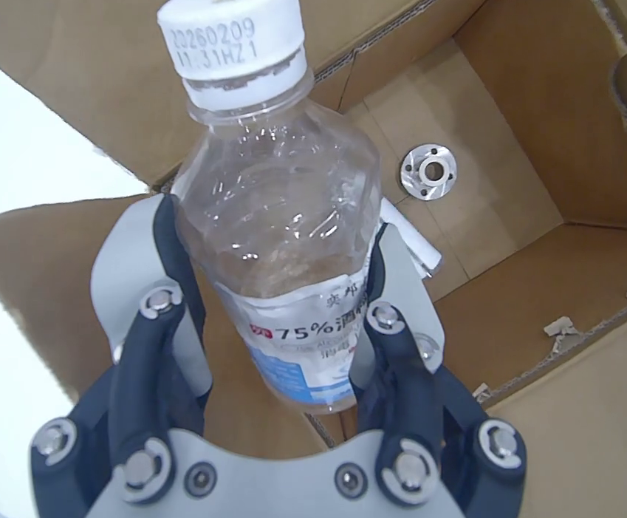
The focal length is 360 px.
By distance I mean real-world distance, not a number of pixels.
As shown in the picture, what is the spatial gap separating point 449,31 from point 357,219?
312mm

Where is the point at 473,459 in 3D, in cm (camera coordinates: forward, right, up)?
(7.6, 3.2, -4.0)

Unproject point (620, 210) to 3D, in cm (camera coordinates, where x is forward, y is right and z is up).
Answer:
(29.7, 25.2, 4.0)

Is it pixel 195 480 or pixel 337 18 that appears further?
pixel 337 18

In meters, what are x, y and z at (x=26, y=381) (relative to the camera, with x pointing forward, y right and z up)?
(0.391, -0.344, -0.150)

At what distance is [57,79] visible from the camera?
14.6cm

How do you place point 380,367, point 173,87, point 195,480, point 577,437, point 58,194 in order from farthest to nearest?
point 58,194
point 577,437
point 173,87
point 380,367
point 195,480

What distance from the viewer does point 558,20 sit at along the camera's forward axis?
0.238 m

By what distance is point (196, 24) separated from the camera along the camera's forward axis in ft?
0.227

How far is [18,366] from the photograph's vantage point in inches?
15.27

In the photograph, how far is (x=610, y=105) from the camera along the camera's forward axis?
247 mm

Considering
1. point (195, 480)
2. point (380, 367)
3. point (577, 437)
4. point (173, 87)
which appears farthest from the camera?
point (577, 437)

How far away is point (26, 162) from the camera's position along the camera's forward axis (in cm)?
35.1

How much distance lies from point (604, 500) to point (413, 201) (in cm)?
26.2

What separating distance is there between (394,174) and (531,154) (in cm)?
13.6

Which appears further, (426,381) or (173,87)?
(173,87)

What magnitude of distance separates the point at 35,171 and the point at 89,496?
0.421 meters

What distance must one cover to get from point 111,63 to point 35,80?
3.5cm

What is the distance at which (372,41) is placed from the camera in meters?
0.211

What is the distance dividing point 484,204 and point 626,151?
12.9 centimetres

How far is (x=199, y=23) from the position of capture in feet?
0.226

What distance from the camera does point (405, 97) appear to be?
355mm

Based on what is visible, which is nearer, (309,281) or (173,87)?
(309,281)
